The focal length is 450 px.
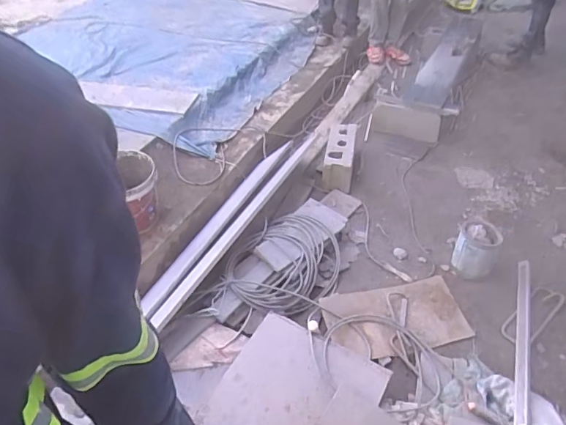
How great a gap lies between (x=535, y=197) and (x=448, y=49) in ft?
3.030

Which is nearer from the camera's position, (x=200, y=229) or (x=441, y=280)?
(x=441, y=280)

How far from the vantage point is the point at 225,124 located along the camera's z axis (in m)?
2.646

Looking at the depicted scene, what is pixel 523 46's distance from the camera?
2438 millimetres

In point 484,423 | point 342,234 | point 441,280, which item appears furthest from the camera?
point 342,234

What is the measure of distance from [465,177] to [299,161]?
817 millimetres

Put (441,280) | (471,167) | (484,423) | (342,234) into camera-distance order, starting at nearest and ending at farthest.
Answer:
(484,423) → (441,280) → (342,234) → (471,167)

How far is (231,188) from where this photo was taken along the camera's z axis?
2384 millimetres

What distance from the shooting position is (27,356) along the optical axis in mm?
182

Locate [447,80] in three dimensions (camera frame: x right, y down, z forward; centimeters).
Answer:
(85.4, -68.2, 233.6)

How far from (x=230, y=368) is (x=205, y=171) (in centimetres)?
127.5

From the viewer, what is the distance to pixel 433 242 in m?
1.959

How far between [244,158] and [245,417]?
1.503m

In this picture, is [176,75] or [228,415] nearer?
[228,415]

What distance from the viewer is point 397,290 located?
5.825ft

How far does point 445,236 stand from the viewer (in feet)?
6.435

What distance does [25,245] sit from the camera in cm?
16.1

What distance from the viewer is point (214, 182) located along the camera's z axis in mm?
2437

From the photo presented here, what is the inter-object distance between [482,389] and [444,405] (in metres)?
0.144

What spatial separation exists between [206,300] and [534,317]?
4.033ft

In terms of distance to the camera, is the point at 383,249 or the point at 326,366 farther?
the point at 383,249

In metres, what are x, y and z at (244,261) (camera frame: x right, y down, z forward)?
(-0.154, 0.197, 1.820)

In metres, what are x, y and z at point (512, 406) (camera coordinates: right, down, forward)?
(0.703, 0.592, 1.378)
